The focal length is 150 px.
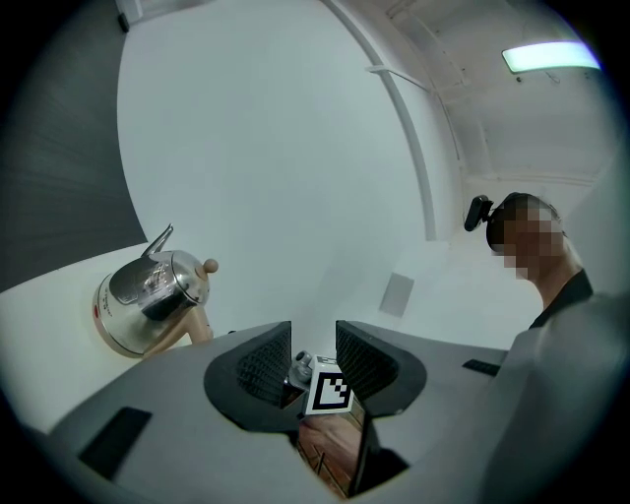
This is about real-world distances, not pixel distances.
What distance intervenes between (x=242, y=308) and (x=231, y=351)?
1.548ft

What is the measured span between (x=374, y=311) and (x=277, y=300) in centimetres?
57.2

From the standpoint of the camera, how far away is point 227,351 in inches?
2.41

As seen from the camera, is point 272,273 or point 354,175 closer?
point 272,273

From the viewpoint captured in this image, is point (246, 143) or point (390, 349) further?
point (246, 143)

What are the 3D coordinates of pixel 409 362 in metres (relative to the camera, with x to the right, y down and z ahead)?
(0.043, 0.051, 0.050)

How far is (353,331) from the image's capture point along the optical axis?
0.089 m

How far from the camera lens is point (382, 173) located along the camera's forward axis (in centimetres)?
67.3

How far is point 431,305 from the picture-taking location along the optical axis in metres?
0.690

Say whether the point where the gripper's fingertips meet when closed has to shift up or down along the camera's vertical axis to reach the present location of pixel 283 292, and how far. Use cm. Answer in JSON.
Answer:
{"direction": "down", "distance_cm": 10.7}

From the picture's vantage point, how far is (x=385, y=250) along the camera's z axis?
0.744 metres

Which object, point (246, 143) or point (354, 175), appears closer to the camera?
point (246, 143)

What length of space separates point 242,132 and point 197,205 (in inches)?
10.85

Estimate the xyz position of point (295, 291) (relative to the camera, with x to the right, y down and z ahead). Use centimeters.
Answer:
(-7.1, 16.2, 54.3)

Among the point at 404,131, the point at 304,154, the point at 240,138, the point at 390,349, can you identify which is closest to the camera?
the point at 390,349

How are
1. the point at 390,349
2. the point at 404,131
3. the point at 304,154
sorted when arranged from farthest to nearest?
1. the point at 404,131
2. the point at 304,154
3. the point at 390,349

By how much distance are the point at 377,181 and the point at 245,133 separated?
0.602m

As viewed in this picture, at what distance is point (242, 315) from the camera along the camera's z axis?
0.461 meters

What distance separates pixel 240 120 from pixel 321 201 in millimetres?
405

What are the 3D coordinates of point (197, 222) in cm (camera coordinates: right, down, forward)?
(-34.7, -7.6, 36.9)

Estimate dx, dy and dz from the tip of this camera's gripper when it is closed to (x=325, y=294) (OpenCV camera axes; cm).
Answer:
(3.6, 14.0, 49.5)

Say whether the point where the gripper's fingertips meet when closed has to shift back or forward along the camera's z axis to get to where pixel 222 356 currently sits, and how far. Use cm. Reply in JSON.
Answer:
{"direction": "back", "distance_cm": 5.3}

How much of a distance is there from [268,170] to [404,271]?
0.814 meters

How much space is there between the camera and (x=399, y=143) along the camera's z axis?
718 mm

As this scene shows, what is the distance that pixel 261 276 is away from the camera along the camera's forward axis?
477mm

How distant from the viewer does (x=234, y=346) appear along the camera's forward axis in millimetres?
68

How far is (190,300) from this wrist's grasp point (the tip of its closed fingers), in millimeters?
185
